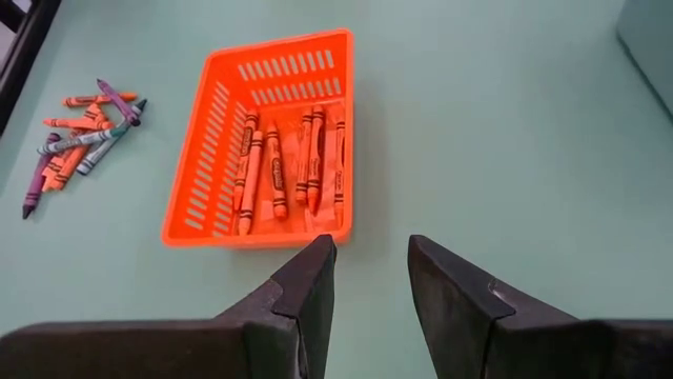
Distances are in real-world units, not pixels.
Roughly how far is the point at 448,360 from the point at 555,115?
237 mm

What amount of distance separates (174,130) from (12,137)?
21.1cm

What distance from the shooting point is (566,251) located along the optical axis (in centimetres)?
20.5

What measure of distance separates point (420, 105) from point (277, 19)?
0.197 meters

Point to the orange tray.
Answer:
(268, 142)

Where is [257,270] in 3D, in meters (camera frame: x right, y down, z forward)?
(-0.059, 0.056, 0.245)

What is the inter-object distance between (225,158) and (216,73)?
68 mm

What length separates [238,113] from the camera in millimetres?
290

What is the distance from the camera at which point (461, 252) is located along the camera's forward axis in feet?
0.720

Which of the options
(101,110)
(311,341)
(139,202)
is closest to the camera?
(311,341)

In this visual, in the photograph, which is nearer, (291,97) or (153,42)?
(291,97)

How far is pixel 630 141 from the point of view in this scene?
0.227 metres

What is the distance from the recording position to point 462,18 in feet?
1.023

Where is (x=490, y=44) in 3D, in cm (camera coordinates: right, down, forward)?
(13.0, -12.7, 29.1)

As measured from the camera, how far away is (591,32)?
27.4cm

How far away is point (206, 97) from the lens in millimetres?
254

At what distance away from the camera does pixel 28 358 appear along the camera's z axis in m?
0.036

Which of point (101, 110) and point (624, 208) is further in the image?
point (101, 110)
